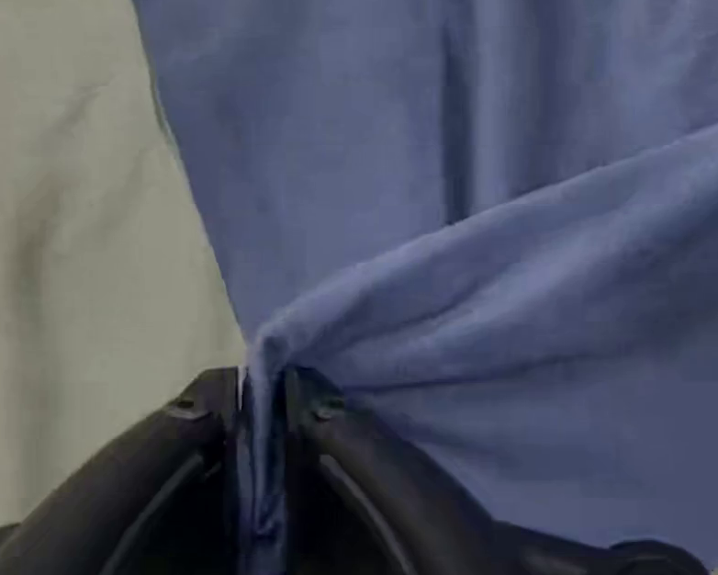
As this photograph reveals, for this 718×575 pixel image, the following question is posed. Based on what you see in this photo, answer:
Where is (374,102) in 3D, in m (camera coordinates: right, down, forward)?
(0.005, -0.051, 0.140)

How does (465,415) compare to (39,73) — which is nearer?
(465,415)

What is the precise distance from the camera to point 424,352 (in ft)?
0.423

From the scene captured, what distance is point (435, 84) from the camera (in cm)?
13.9

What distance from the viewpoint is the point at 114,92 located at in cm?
16.8

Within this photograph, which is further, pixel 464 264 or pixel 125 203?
pixel 125 203

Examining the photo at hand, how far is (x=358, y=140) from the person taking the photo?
0.139m

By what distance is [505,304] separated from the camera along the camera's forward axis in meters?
0.125

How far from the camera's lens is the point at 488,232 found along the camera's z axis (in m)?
0.124

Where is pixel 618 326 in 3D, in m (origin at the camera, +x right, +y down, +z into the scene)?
(0.068, 0.013, 0.130)

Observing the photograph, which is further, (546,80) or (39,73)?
(39,73)

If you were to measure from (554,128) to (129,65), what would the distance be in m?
0.150

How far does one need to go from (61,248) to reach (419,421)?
0.128 metres

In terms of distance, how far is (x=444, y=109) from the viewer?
0.138 meters

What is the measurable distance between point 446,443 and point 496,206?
0.060m

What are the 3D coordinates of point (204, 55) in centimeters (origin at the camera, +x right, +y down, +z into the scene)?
(-4.8, -7.2, 14.6)

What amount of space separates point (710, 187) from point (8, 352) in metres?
0.221

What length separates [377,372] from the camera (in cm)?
13.0

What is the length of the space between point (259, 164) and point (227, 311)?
4.6cm

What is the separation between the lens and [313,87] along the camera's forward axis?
0.142m

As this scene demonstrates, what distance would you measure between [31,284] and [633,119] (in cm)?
19.9
